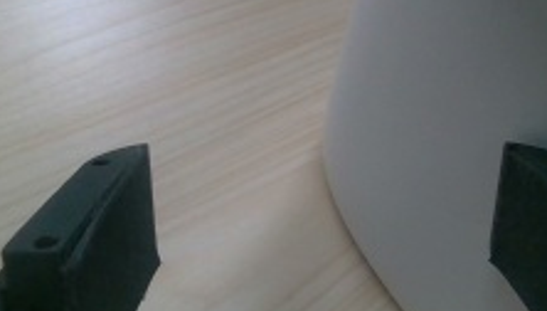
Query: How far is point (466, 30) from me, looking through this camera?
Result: 0.101 m.
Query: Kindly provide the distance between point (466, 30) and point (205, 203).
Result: 0.111 m.
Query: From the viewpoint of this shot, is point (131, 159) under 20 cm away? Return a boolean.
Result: True
